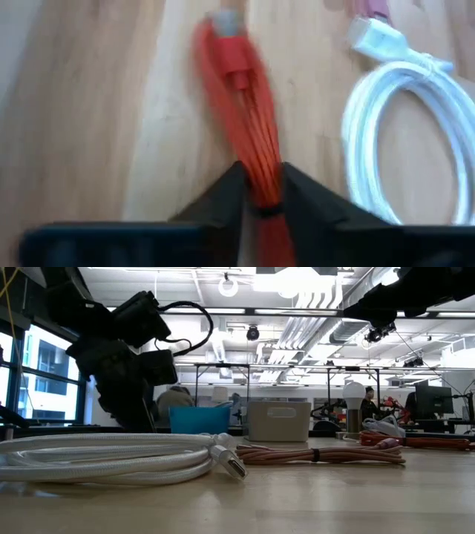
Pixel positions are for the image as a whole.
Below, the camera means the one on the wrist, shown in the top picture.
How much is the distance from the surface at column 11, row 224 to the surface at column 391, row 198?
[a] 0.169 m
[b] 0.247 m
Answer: [a]
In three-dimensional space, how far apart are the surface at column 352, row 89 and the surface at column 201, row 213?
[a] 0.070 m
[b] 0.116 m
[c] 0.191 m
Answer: [b]
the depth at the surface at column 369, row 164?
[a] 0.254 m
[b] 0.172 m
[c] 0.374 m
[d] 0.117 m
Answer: [d]
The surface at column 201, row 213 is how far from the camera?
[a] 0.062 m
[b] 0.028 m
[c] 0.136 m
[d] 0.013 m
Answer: [a]
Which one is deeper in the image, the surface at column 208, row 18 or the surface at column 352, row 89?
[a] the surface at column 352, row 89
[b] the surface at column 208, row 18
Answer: [a]
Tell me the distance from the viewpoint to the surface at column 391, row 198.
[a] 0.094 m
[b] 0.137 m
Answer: [b]
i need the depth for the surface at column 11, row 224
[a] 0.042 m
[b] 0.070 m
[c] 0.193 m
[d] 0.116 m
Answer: [b]
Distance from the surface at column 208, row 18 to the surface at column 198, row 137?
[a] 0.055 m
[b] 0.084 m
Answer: [a]
